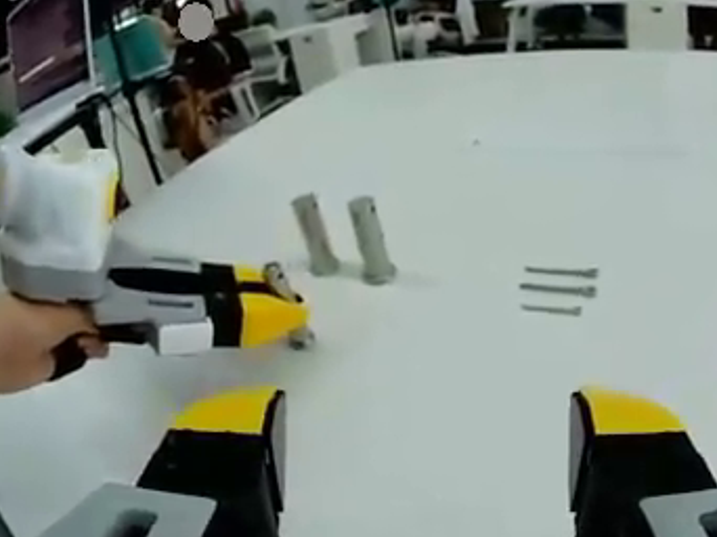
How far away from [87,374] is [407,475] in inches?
10.79

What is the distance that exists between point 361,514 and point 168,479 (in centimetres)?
14.5

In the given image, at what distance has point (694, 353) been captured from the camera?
200 mm

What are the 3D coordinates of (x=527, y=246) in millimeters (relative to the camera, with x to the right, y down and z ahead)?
(131, -15, 328)

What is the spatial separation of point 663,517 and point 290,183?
1.740 ft

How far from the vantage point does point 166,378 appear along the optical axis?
0.30m

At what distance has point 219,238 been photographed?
461mm

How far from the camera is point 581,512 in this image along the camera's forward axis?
72mm

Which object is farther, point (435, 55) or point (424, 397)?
point (435, 55)

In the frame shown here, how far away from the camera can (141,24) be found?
1514 mm

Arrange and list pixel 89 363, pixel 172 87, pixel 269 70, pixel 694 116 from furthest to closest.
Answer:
1. pixel 269 70
2. pixel 172 87
3. pixel 694 116
4. pixel 89 363

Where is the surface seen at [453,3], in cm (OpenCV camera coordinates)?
(100.8, -288.2, 414.8)

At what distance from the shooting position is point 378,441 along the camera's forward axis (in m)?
0.23

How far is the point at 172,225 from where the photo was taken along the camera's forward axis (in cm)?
52.1

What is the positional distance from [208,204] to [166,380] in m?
0.30

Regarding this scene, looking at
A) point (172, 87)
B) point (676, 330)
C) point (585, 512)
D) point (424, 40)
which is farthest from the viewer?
point (424, 40)

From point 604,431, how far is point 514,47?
3.40 metres

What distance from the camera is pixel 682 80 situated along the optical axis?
0.56m

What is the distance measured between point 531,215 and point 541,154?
132 millimetres

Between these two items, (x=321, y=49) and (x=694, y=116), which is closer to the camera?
(x=694, y=116)

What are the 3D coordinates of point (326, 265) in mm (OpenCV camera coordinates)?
(-26, -2, 358)

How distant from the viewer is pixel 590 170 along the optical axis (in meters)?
0.40

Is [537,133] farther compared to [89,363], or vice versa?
[537,133]
